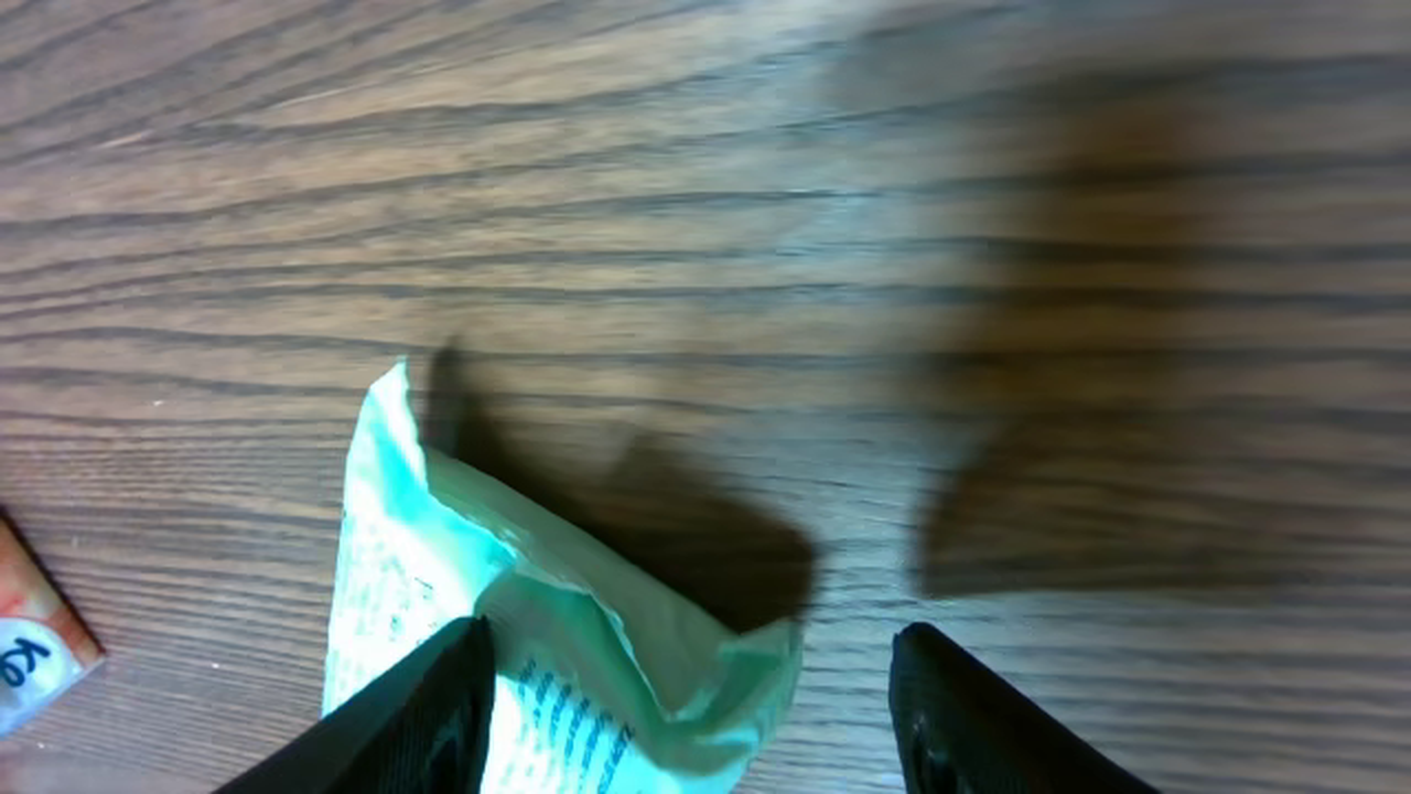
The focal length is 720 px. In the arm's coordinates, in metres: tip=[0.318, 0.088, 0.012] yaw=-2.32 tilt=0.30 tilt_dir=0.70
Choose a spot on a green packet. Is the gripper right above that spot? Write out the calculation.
Green packet: at (644, 695)
Where the gripper would land: (736, 568)
Gap right in the image ≈ -0.007 m
Gap up in the image ≈ -0.010 m
Image right, in the arm's axes = (cos(yaw), sin(yaw)) = (cos(-2.32), sin(-2.32)) = (-0.681, -0.732)
Image up, in the arm's axes = (-sin(yaw), cos(yaw)) = (0.732, -0.681)
Move = gap right × image right + gap up × image up = -0.007 × (-0.681, -0.732) + (-0.010) × (0.732, -0.681) = (-0.003, 0.012) m
New position = tip + move = (0.318, 0.088) + (-0.003, 0.012) = (0.315, 0.100) m
Distance to move = √((-0.003)² + 0.012²) = 0.012 m
Lined up (within 0.02 m)? 0.012 < 0.02, so yes
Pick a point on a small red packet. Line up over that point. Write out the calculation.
Small red packet: at (51, 653)
Where the gripper would land: (736, 568)
Gap right in the image ≈ -0.174 m
Gap up in the image ≈ -0.061 m
Image right, in the arm's axes = (cos(yaw), sin(yaw)) = (cos(-2.32), sin(-2.32)) = (-0.681, -0.732)
Image up, in the arm's axes = (-sin(yaw), cos(yaw)) = (0.732, -0.681)
Move = gap right × image right + gap up × image up = -0.174 × (-0.681, -0.732) + (-0.061) × (0.732, -0.681) = (0.074, 0.169) m
New position = tip + move = (0.318, 0.088) + (0.074, 0.169) = (0.392, 0.257) m
Distance to move = √(0.074² + 0.169²) = 0.184 m
Lined up before the move (within 0.02 m)? 0.184 ≥ 0.02, so no
